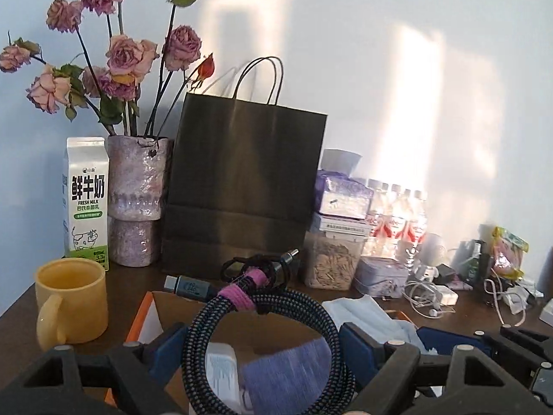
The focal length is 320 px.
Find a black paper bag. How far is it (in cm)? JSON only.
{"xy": [246, 196], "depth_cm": 55.7}
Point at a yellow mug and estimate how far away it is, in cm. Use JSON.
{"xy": [70, 303], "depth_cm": 30.6}
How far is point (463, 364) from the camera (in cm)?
7.6
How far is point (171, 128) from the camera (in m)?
0.56
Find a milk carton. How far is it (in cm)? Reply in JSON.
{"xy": [86, 200], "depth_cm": 45.9}
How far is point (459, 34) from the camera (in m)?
0.58
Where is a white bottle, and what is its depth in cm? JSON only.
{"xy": [223, 371], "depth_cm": 25.5}
